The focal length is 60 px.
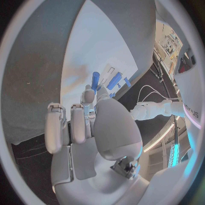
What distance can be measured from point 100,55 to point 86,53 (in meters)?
0.037

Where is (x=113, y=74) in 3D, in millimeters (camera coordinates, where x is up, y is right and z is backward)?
(72, 42, -173)

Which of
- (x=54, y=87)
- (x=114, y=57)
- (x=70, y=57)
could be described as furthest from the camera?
(x=114, y=57)

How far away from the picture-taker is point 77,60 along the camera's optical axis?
93mm

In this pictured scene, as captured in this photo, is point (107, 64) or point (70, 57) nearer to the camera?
point (70, 57)

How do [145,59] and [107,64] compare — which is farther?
[145,59]

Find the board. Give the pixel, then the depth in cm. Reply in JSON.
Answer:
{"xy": [102, 47], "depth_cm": 9.9}

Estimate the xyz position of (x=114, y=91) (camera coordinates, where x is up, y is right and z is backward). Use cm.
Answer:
(5.6, 9.2, -36.8)

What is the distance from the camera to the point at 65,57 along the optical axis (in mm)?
75

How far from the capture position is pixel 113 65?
16.4 cm

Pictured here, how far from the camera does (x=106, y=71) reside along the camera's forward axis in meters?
0.157

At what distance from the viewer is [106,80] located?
182 millimetres

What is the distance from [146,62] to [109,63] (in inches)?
14.85

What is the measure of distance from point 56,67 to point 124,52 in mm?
178

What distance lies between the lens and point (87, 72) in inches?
5.19

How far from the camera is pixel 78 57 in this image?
8.9 cm

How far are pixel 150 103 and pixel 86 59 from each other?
19.38 inches

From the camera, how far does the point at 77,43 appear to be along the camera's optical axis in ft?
0.226
